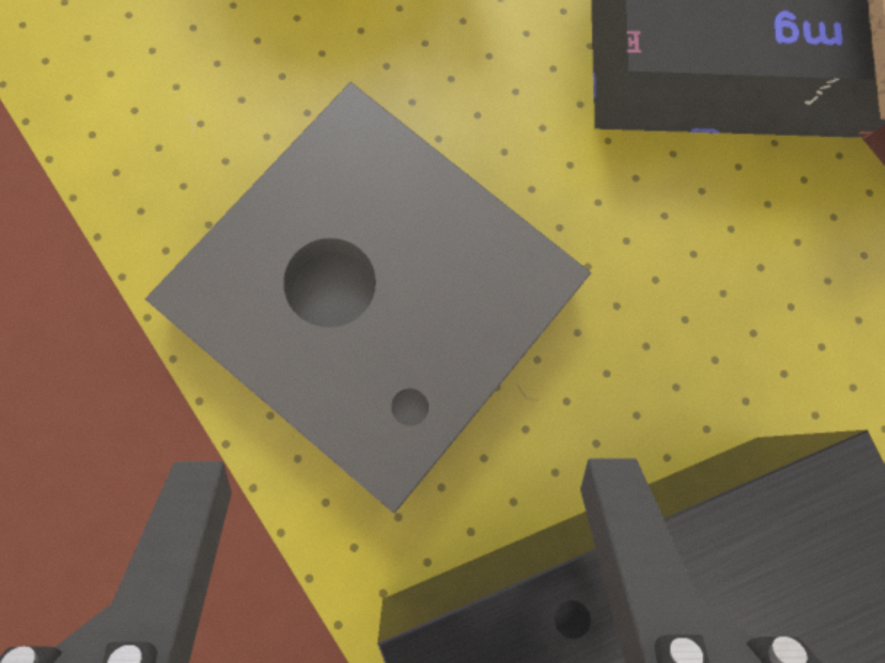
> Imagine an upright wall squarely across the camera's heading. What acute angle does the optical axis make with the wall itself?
12°
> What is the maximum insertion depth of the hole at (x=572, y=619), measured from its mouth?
0.01m
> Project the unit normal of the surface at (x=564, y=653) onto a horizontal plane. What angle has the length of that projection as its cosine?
90°
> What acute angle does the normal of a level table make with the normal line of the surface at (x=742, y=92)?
90°
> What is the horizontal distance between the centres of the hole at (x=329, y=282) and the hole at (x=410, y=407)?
0.04m
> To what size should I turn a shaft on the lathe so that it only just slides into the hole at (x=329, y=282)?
0.03m
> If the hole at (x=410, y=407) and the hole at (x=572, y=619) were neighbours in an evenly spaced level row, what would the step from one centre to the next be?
0.06m
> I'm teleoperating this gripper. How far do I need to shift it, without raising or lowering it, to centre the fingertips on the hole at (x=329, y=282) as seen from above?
0.06m
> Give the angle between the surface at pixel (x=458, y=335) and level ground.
0°
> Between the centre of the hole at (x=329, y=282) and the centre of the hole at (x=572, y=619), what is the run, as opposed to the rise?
0.10m
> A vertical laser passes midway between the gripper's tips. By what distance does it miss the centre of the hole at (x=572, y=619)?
0.05m
